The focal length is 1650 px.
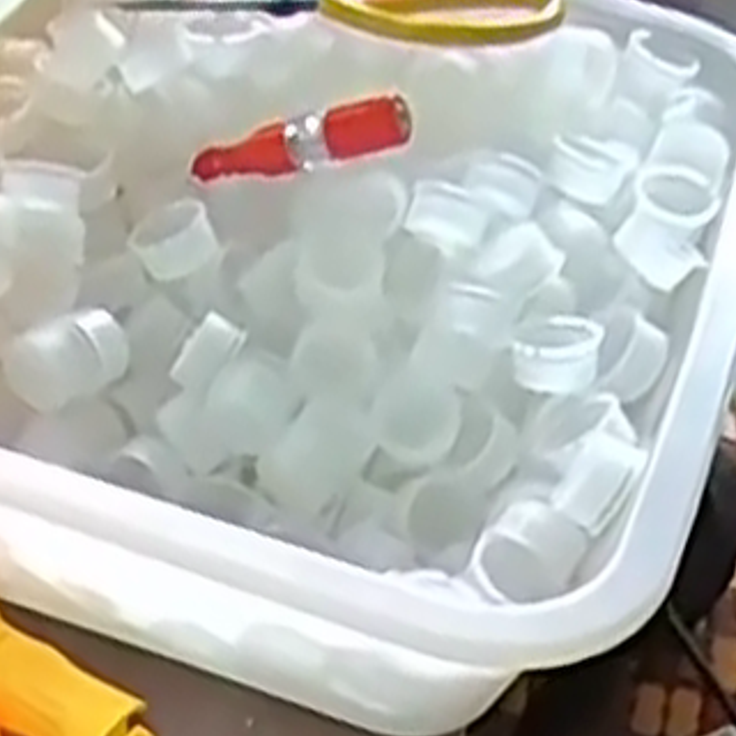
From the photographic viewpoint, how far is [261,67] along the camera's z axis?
0.605 m

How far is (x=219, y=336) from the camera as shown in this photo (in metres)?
0.548

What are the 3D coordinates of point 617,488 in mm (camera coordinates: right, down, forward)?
(73, 36, 490)

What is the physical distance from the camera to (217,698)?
49.1cm

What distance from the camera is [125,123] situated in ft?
1.939

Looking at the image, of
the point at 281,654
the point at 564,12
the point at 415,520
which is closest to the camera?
the point at 281,654

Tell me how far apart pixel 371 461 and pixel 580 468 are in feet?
0.255

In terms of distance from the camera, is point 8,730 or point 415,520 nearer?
point 8,730

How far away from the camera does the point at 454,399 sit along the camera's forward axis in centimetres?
54.1

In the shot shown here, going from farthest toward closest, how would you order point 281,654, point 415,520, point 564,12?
point 564,12
point 415,520
point 281,654

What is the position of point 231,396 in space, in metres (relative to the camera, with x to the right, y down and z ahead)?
(-0.045, 0.009, 0.540)

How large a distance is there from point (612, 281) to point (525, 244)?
32 mm

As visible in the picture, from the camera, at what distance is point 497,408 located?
54.0cm

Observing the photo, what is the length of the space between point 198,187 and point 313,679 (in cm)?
20.2

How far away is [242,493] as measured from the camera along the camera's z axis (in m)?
0.537

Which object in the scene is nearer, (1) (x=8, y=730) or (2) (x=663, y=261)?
(1) (x=8, y=730)

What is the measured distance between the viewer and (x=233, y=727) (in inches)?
19.22

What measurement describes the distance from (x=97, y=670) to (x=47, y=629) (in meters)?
0.021

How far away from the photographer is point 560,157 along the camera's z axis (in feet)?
1.932

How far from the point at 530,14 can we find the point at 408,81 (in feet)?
0.206

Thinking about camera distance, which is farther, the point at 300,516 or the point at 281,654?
the point at 300,516

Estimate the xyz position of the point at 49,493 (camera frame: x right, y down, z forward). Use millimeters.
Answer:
(-83, 33, 427)

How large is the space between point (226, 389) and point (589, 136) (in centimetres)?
16.4
